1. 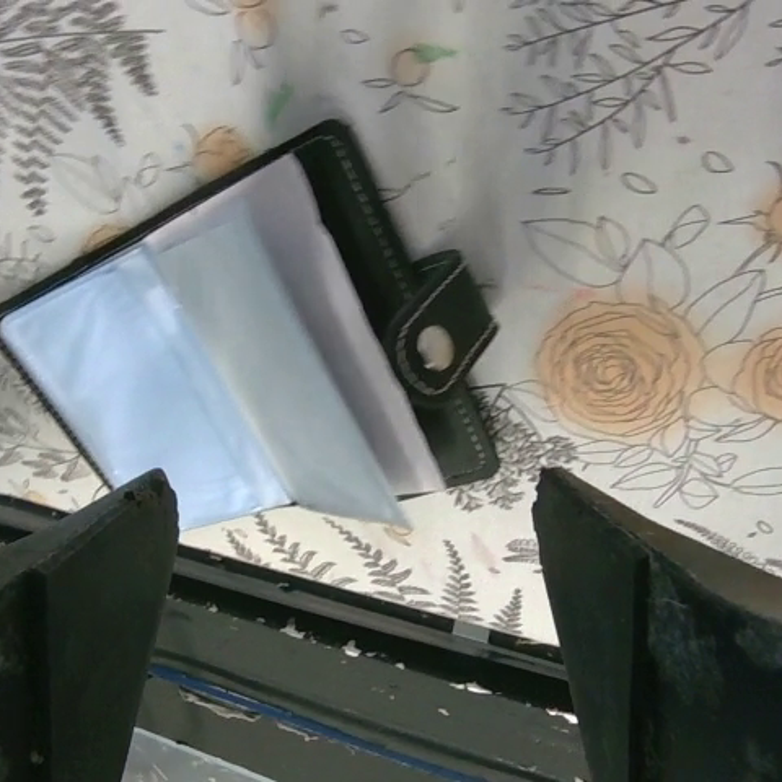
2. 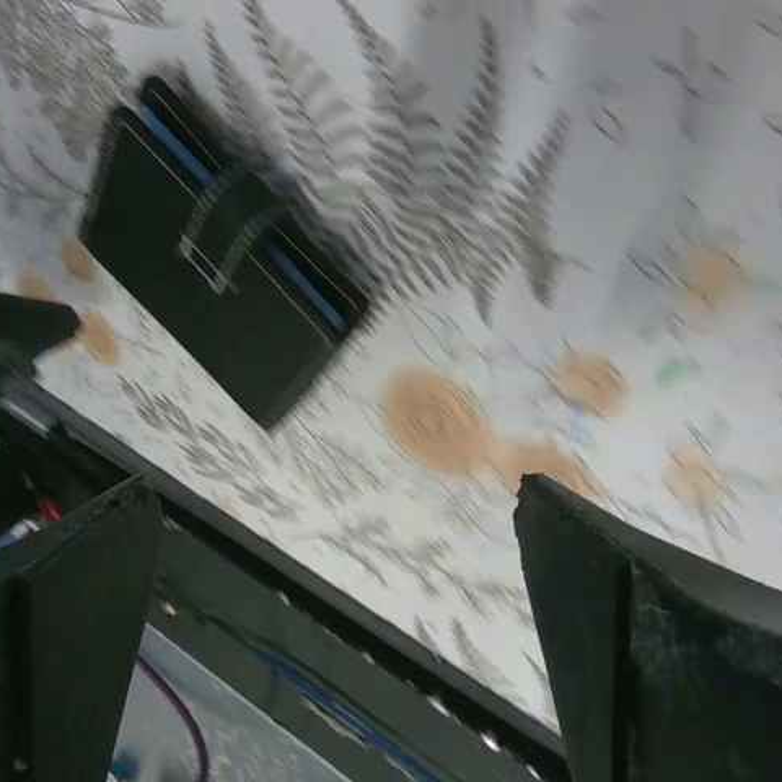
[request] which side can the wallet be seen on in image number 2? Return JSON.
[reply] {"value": "left"}
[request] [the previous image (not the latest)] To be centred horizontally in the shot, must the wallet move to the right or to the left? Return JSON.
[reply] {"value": "right"}
